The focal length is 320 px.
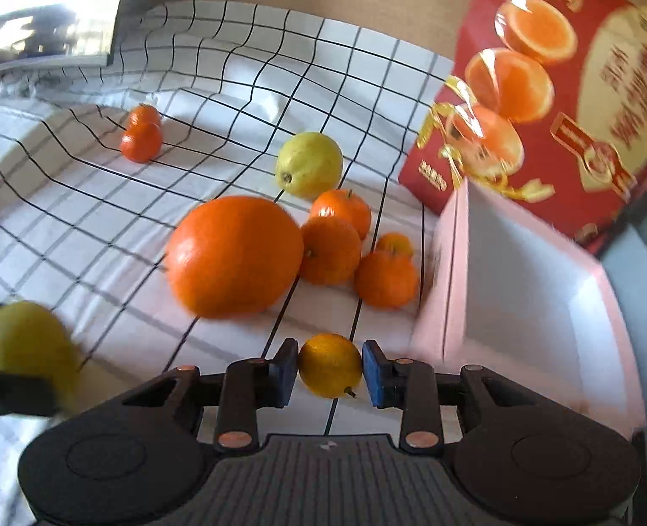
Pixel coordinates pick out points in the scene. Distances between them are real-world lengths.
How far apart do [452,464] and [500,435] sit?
0.52 inches

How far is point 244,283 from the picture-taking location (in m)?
0.15

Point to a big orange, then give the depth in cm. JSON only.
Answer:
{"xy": [234, 255], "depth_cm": 14.3}

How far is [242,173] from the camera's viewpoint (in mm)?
295

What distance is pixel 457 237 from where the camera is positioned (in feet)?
0.68

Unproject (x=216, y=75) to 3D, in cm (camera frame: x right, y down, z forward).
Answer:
(-12.9, -22.7, 31.7)

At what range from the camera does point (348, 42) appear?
0.31 meters

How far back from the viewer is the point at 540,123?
218 mm

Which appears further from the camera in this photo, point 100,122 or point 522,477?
point 100,122

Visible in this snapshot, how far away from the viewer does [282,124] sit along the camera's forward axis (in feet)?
1.05

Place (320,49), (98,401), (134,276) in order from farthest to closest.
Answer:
1. (320,49)
2. (134,276)
3. (98,401)

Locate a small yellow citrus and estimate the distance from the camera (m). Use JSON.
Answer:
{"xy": [330, 365], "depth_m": 0.120}

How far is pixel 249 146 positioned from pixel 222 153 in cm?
3.3

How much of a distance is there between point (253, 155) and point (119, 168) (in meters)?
0.15

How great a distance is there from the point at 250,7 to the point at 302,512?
46.4 centimetres

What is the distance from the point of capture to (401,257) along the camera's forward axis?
0.21 meters

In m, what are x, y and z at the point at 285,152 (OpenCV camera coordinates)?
(-0.032, -0.093, 0.256)

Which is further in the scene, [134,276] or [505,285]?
[505,285]

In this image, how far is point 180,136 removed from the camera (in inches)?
12.53
